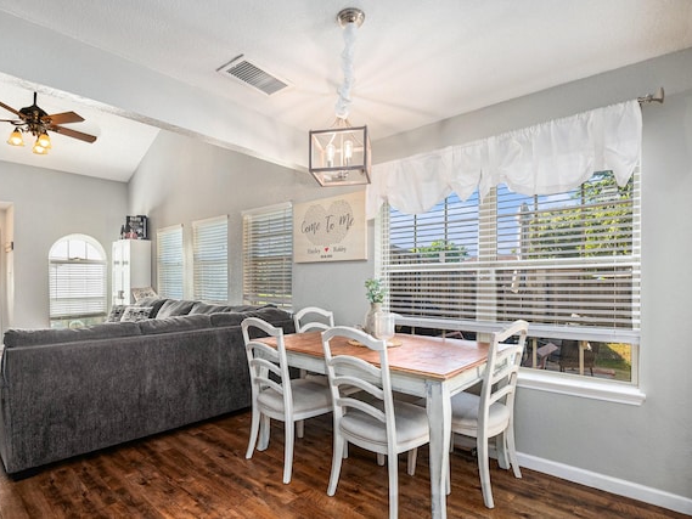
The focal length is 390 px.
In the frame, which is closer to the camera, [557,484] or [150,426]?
[557,484]

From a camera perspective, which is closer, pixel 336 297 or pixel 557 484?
pixel 557 484

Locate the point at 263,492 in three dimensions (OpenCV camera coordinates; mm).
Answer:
(-490, 1379, 2297)

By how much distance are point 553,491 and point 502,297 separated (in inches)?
48.0

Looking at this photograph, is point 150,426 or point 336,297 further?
point 336,297

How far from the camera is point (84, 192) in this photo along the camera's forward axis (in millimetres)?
6972

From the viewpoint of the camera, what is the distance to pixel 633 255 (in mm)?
2377

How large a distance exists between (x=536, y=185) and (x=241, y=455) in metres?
2.73

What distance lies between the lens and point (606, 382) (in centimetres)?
251

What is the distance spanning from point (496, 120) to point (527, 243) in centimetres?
92

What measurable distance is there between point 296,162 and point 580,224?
88.0 inches

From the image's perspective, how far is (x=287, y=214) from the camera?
4.53 metres

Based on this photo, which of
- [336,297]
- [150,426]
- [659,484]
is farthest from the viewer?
[336,297]

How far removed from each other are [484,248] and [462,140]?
0.85m

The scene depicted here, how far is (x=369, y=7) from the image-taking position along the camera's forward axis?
1.90m

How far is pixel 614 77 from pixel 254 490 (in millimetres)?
3319

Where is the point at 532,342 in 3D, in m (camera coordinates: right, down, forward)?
(1.32, 0.59, 2.82)

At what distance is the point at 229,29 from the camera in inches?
82.4

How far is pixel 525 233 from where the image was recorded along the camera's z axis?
2766mm

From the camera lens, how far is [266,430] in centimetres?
282

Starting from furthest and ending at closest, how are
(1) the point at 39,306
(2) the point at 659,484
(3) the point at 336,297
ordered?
(1) the point at 39,306 > (3) the point at 336,297 > (2) the point at 659,484

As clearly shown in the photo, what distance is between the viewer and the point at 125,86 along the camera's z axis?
2.38 m

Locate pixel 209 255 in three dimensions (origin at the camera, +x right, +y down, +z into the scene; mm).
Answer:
(-2010, -53, 5703)
